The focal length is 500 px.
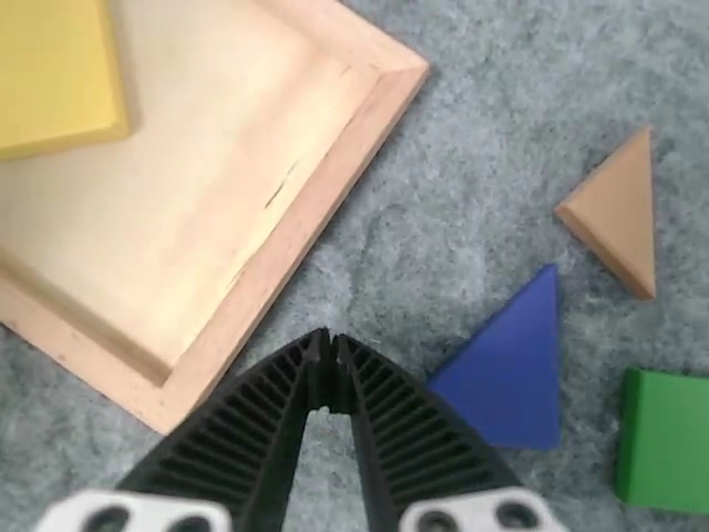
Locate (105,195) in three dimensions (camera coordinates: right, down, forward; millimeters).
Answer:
(-70, -19, 146)

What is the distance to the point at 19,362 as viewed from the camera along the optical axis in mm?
143

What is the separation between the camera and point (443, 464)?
8.2 centimetres

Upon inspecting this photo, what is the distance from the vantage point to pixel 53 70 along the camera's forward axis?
14.6 cm

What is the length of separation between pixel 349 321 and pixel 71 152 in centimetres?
9.5

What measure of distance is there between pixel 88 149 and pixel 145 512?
114 mm

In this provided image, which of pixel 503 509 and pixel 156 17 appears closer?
pixel 503 509

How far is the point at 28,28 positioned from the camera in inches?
5.81

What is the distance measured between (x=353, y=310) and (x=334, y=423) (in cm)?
3.3

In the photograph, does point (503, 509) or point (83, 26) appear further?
point (83, 26)

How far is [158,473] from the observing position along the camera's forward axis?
0.262 ft

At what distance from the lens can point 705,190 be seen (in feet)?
0.48

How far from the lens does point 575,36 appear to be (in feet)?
0.49

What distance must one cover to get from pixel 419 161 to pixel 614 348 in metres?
0.08

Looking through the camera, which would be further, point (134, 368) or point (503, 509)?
point (134, 368)

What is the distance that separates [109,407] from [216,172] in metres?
0.07

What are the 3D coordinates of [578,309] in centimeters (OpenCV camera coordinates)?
(6.5, 1.4, 14.2)

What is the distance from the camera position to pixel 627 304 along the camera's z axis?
0.14 meters

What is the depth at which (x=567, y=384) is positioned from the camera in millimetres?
141

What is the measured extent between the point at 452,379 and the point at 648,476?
0.191 ft

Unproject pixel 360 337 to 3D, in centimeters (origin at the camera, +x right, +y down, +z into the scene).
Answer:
(0.3, 2.2, 14.1)
